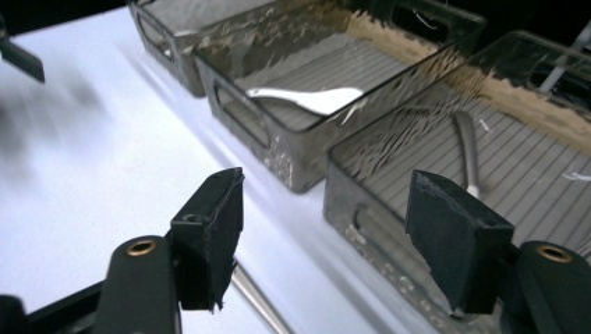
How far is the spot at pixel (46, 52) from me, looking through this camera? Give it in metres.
approximately 0.421 metres
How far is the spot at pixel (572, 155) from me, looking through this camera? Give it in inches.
approximately 11.3 inches
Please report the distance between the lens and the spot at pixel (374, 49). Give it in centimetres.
approximately 41.3 centimetres
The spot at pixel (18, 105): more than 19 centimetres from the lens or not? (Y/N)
Y
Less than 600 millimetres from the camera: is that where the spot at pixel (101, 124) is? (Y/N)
Y
